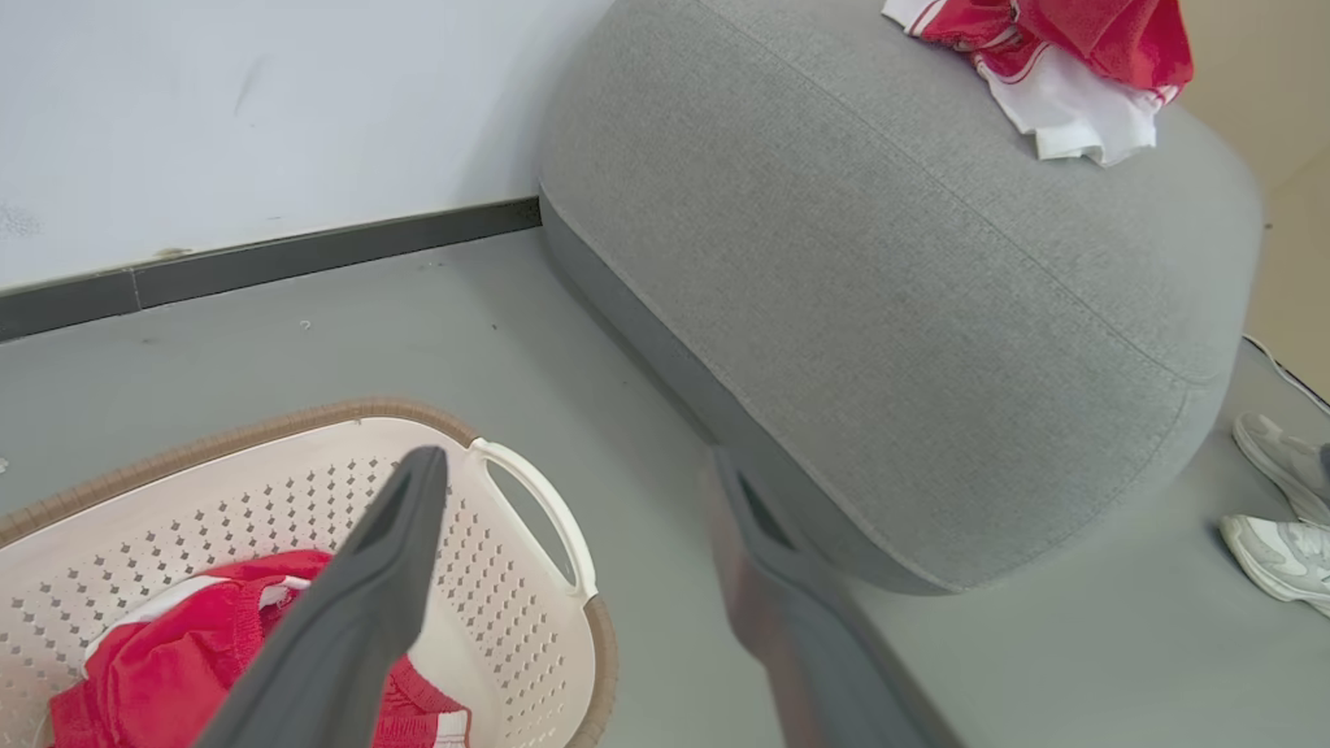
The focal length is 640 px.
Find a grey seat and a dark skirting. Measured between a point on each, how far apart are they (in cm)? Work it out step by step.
Grey seat: pixel (899, 290), depth ≈ 41.8 cm
Dark skirting: pixel (147, 277), depth ≈ 51.2 cm
Offset in the image plane ≈ 56.1 cm
Depth offset = 51.2 - 41.8 = 9.4 cm
Total distance = √(offset in the image plane² + depth offset²) = √(56.1² + 9.4²) = 56.9 cm
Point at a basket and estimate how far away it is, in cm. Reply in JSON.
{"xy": [522, 653], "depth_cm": 38.0}
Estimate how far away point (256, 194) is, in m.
0.52
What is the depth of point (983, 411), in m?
0.40
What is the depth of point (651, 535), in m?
0.56
